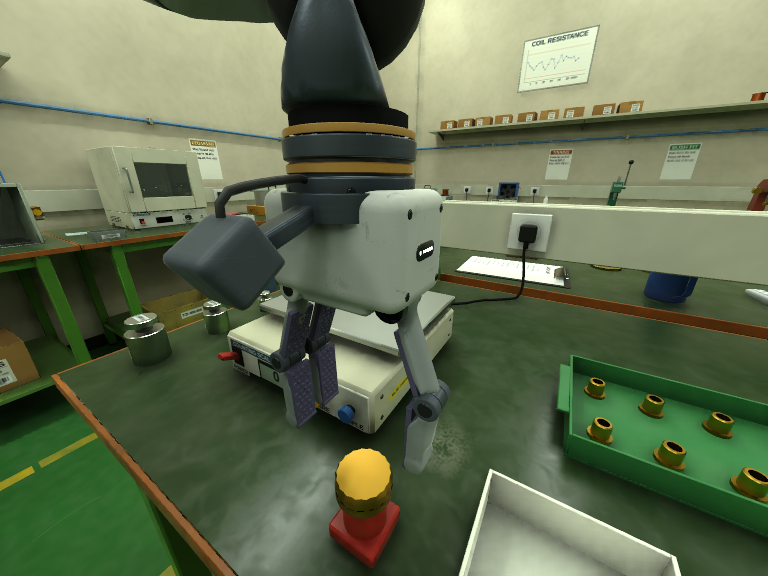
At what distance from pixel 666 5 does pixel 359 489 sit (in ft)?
13.203

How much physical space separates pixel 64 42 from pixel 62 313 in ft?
5.113

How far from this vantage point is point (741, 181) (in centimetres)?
243.9

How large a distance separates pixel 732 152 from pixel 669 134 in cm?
47.4

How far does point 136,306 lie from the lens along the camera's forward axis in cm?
152.8

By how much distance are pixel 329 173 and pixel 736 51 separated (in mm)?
3943

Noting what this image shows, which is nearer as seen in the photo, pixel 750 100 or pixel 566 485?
pixel 566 485

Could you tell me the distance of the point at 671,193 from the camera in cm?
266.3

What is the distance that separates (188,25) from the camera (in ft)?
6.820

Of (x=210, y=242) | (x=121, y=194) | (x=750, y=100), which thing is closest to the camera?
(x=210, y=242)

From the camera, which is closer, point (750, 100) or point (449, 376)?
point (449, 376)

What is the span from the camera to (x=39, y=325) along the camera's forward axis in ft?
5.676

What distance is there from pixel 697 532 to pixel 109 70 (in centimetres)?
293.3

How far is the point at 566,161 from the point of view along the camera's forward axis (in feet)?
9.885

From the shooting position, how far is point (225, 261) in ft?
0.280

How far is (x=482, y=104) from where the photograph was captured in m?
3.256

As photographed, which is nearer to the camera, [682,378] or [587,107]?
[682,378]

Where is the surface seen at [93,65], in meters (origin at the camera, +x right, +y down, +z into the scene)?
(-1.734, -1.328, 1.723)

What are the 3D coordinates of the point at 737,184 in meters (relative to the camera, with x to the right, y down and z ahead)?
(3.006, -0.880, 2.455)

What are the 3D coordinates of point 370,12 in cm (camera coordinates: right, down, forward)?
(-0.5, -10.0, 10.4)

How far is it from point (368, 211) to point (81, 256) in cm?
250.0

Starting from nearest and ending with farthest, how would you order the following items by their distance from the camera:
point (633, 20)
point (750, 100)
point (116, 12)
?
1. point (116, 12)
2. point (750, 100)
3. point (633, 20)

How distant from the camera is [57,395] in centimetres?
153.7
